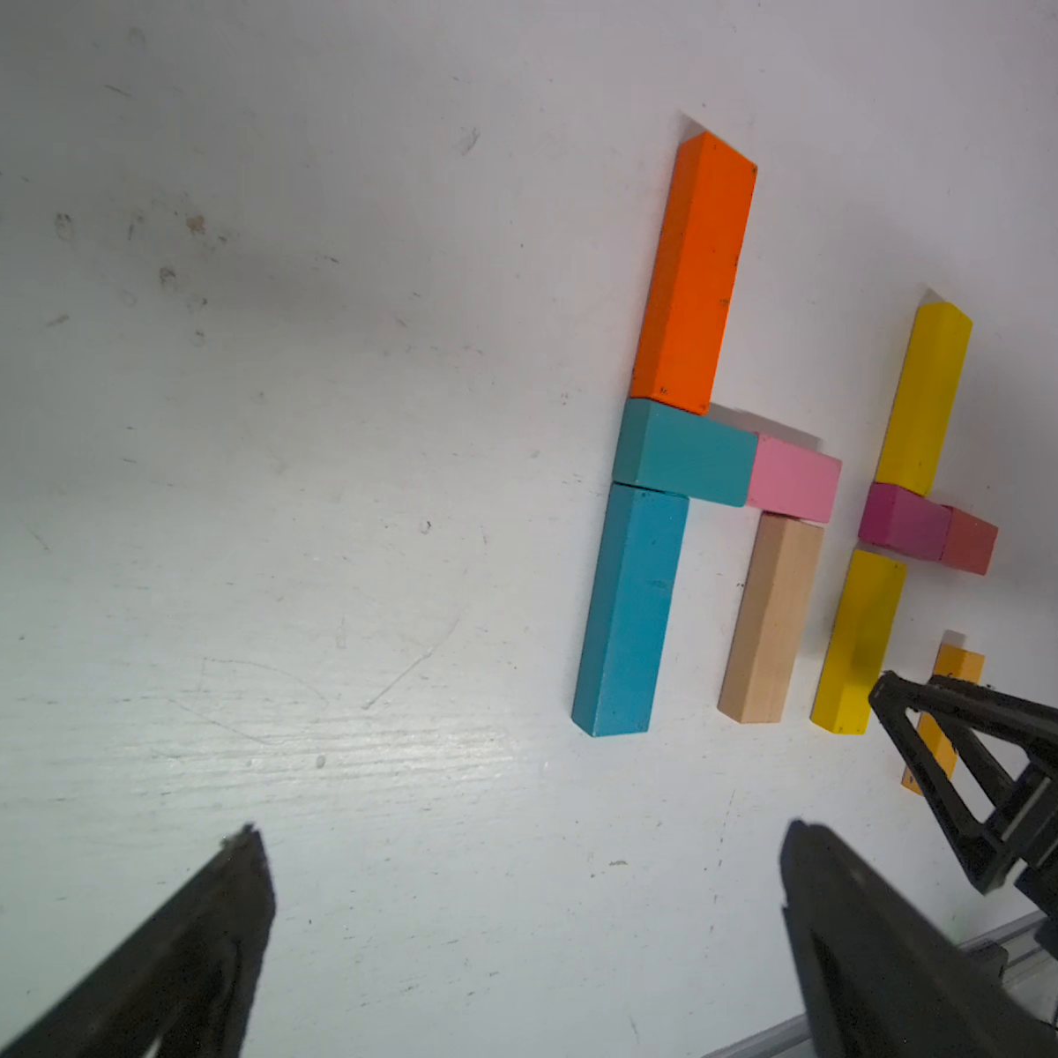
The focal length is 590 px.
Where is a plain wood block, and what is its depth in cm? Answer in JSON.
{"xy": [790, 541], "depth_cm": 26.4}
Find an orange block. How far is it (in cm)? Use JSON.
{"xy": [714, 178], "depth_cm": 21.2}
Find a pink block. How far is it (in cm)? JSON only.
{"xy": [796, 475], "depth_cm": 25.9}
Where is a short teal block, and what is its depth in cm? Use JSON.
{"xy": [684, 453], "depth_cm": 22.4}
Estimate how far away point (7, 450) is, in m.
0.14
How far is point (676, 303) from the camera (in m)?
0.21
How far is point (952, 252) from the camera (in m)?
0.32
